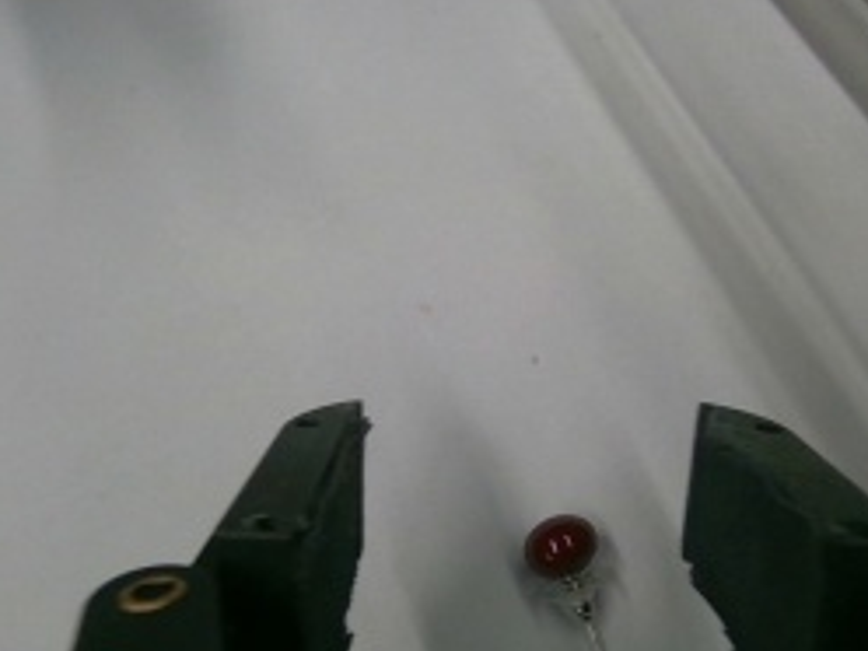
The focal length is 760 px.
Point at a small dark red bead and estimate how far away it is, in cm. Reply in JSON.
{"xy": [561, 537], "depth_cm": 11.3}
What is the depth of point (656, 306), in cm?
13.3
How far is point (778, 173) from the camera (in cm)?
13.9
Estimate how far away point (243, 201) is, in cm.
15.5
